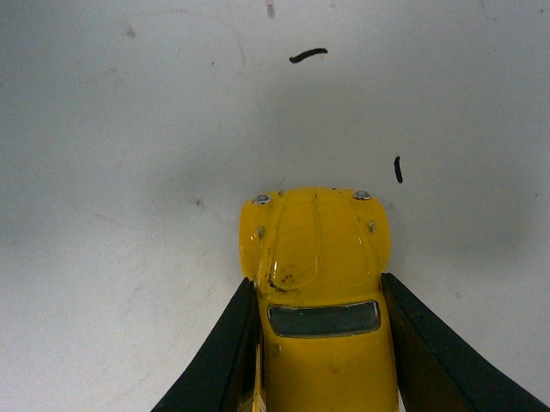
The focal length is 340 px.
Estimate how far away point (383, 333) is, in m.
0.084
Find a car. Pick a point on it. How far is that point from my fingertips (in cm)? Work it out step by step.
Where the fingertips would meet: at (302, 286), depth: about 10.0 cm
Car: at (314, 244), depth: about 9.1 cm
Forward = object depth - fingertip depth = 9.1 - 10.0 = -0.9 cm
Right of the fingertips: about 0.2 cm
Down from the fingertips: about -1.3 cm
Distance = sqrt(forward^2 + right^2 + down^2) = sqrt((-0.9)^2 + 0.2^2 + (-1.3)^2) = 1.6 cm
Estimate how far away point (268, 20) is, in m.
0.115
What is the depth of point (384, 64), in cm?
11.7
